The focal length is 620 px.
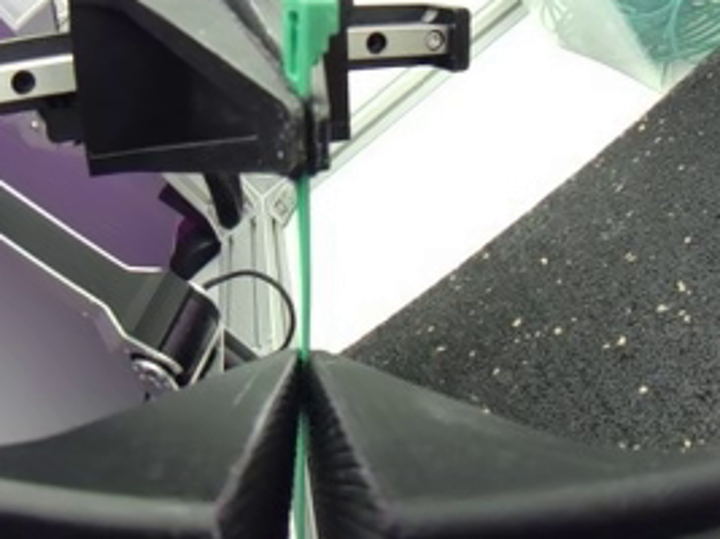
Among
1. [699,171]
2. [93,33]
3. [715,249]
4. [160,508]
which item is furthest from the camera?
[699,171]

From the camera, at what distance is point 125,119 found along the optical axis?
0.136m

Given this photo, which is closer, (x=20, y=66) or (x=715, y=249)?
(x=20, y=66)

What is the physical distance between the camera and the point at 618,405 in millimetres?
325

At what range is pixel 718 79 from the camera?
0.416 m

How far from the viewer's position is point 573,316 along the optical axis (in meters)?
0.390

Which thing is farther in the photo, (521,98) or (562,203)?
(521,98)

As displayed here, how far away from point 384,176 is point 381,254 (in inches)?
5.51

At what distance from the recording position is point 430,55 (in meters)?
0.181

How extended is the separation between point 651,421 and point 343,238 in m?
0.433

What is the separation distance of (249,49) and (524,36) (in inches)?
27.44

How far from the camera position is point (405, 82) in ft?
2.545

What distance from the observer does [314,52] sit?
3.25 inches

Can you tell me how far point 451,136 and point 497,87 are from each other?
0.265 ft

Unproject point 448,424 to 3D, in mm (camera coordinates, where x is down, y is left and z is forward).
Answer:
(17, -10, 64)

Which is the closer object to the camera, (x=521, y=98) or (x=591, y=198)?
(x=591, y=198)

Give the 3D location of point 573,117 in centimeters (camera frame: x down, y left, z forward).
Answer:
(-13.9, -20.2, 54.1)

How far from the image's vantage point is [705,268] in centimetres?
33.6

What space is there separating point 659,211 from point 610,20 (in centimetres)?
16.9

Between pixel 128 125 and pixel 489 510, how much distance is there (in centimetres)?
12.6

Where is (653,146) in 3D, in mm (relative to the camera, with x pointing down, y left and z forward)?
(-89, -228, 428)

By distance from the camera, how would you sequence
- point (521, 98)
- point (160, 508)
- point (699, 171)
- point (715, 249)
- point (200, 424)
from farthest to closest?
point (521, 98) → point (699, 171) → point (715, 249) → point (200, 424) → point (160, 508)

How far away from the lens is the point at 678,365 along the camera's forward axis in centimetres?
31.3
